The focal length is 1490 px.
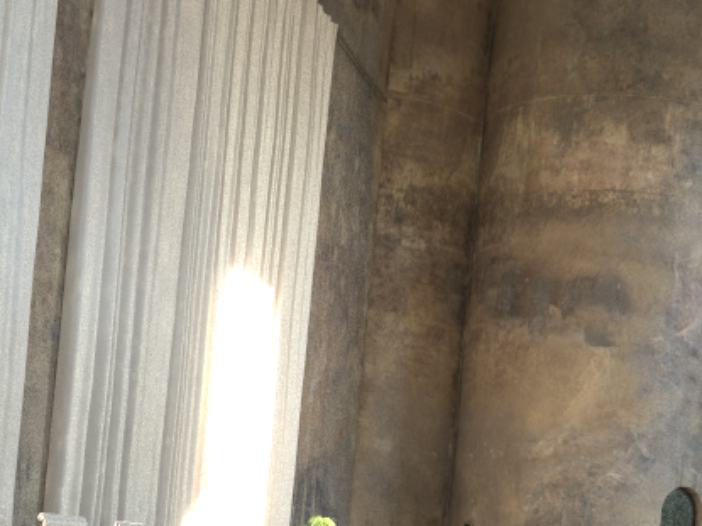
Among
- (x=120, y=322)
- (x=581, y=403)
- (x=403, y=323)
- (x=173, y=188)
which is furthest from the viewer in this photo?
(x=403, y=323)

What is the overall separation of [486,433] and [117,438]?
11.3 m

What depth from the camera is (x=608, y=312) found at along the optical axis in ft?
82.0

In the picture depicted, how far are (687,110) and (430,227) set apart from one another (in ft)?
15.7

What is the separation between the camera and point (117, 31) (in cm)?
1563

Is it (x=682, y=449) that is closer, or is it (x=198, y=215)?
(x=198, y=215)

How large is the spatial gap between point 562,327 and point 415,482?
150 inches

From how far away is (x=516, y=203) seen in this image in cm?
2626

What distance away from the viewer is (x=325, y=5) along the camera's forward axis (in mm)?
23163

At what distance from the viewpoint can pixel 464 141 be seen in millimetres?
27641

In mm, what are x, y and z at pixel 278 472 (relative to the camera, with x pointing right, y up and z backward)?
(-1040, -2931, -21021)

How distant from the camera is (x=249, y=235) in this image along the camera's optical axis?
19.6 m

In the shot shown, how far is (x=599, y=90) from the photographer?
25.8 m

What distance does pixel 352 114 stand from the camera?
24832 millimetres

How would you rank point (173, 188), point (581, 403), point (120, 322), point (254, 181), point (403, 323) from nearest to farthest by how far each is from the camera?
point (120, 322), point (173, 188), point (254, 181), point (581, 403), point (403, 323)

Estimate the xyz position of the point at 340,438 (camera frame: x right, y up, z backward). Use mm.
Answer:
(-177, -2897, -24847)

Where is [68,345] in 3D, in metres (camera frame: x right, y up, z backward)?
(-2.73, -0.81, -14.70)

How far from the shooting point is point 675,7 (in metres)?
25.9

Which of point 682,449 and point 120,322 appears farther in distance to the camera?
point 682,449

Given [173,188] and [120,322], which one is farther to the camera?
[173,188]

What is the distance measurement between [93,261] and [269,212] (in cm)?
543

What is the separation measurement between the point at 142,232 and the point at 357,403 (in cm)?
1013

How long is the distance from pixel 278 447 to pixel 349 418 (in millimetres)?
4503
